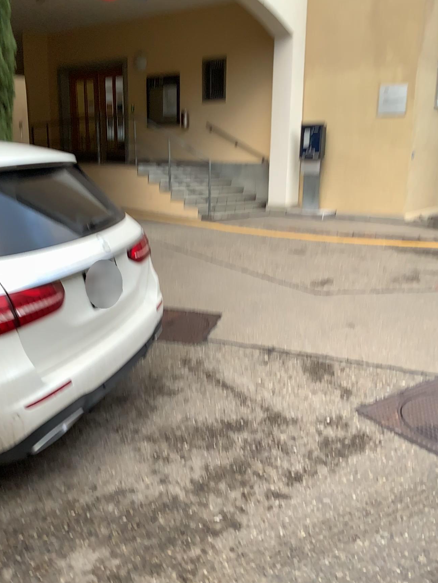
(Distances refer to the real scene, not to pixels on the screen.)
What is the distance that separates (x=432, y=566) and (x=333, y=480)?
0.55m

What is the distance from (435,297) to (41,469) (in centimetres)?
365

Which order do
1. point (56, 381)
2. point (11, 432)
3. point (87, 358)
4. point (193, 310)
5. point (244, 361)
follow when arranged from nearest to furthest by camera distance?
point (11, 432) → point (56, 381) → point (87, 358) → point (244, 361) → point (193, 310)

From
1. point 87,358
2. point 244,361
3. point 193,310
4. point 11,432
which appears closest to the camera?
point 11,432

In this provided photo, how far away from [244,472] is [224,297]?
7.80 feet

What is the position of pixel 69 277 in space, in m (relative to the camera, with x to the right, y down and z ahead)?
(-0.63, -0.06, 2.25)

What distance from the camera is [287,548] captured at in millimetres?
1982

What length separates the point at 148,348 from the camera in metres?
3.56

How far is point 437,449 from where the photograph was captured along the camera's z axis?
2606 millimetres

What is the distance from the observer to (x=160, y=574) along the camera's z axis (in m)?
1.83

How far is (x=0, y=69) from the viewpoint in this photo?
419 centimetres

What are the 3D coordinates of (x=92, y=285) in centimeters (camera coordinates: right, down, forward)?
(-57, -3, 242)

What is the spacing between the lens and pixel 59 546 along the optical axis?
1.99m

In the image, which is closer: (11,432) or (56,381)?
(11,432)

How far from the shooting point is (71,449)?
258 centimetres

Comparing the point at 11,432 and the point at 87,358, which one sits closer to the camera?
the point at 11,432

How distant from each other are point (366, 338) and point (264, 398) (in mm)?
1260

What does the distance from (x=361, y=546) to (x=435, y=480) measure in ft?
1.94

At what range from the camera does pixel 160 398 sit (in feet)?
10.1

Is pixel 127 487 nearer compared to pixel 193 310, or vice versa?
pixel 127 487

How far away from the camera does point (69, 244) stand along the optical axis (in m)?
2.29

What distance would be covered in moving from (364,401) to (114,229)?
66.5 inches

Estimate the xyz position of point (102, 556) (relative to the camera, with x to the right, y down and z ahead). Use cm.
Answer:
(-42, 95, 194)
